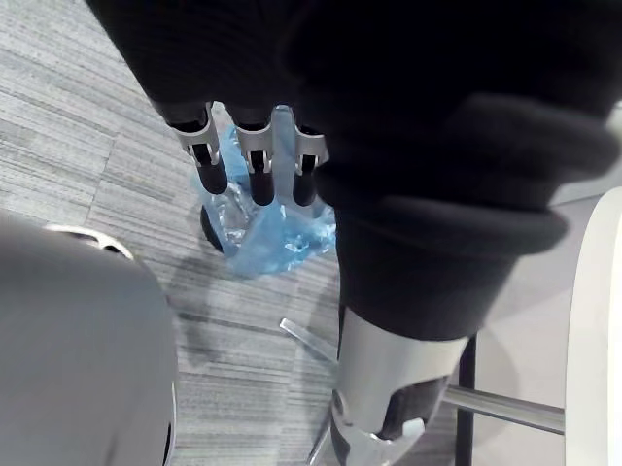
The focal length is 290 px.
Which sits closer to the camera, the spot at pixel (82, 249) or the spot at pixel (212, 174), in this frame?
the spot at pixel (212, 174)
Compared to the spot at pixel (67, 297), how much farther from the lens is the spot at pixel (296, 317)?
546 millimetres
The spot at pixel (221, 352) closer than the spot at pixel (323, 352)? Yes or no?
yes
Estimate the distance from the camera to the spot at pixel (21, 372).
117 millimetres
How much is the distance from the spot at pixel (82, 249) to the spot at pixel (296, 317)?
552 millimetres
